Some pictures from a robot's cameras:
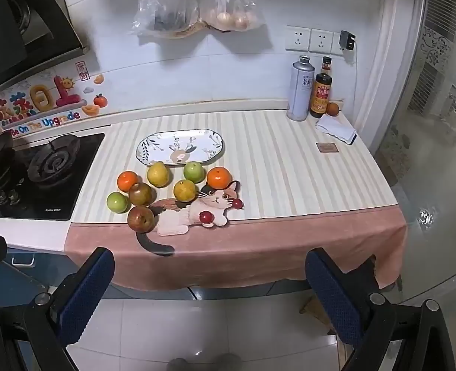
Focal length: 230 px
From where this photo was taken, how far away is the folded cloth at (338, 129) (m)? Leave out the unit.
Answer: 0.766
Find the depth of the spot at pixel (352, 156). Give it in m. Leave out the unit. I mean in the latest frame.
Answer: 0.702
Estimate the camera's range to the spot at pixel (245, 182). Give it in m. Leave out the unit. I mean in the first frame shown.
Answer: 0.638
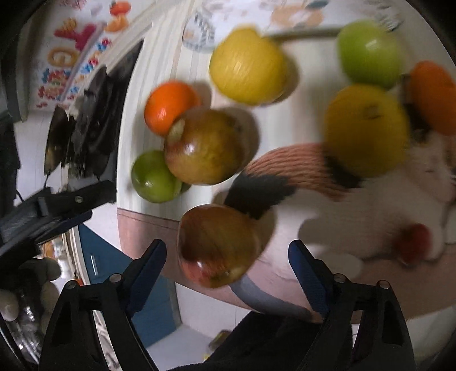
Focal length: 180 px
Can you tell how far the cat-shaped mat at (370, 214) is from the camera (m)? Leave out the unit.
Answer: 0.096
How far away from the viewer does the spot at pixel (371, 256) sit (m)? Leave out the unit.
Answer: 0.093
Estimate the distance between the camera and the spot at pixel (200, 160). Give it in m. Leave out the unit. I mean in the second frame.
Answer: 0.109
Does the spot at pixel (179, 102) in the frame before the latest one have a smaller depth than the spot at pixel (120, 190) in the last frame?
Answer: No.
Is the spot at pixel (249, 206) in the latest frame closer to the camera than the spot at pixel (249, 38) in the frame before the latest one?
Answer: Yes.
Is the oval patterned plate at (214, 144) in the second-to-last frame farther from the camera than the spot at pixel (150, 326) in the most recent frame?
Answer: No.
